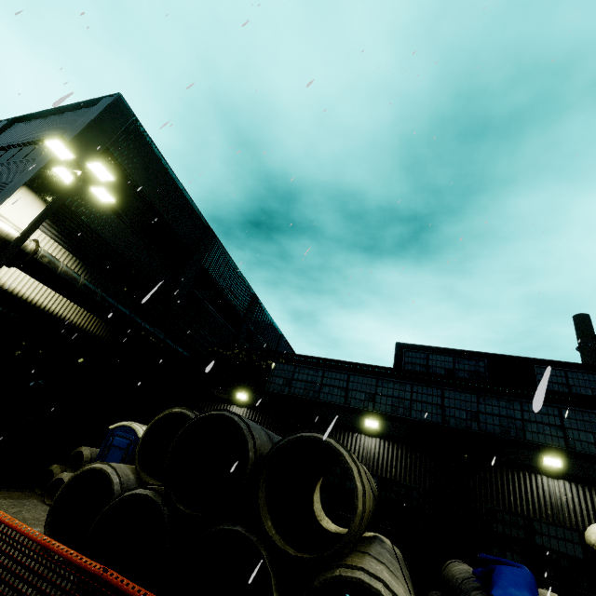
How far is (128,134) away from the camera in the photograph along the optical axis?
14.0 meters

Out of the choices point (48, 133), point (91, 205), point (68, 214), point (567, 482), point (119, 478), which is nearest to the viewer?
point (119, 478)

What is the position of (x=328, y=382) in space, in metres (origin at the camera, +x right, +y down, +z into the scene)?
(1.40, 3.89, 13.74)

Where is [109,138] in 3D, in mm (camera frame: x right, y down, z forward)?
(-8192, -6938, 12945)

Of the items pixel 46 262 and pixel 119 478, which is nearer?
pixel 119 478

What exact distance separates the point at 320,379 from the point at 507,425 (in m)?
7.38

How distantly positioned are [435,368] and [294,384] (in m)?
7.59

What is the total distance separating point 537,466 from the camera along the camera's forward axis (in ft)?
33.3

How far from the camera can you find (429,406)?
12109 millimetres

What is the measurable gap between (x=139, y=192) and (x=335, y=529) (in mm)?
16125

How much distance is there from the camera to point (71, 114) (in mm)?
14273

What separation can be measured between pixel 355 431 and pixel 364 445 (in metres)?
0.61

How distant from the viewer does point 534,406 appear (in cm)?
109

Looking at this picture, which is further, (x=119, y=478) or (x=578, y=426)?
(x=578, y=426)

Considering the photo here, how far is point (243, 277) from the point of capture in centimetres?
2422

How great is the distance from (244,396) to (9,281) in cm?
980

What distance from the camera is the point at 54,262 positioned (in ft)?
33.4

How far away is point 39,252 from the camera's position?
975 cm

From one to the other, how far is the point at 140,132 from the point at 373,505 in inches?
699

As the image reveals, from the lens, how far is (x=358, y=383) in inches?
526

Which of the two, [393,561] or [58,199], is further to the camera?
[58,199]

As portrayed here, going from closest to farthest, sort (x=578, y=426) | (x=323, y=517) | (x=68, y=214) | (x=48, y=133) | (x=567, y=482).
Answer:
(x=323, y=517) → (x=567, y=482) → (x=578, y=426) → (x=68, y=214) → (x=48, y=133)

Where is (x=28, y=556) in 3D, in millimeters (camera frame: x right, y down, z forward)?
(-3870, 3709, 4277)
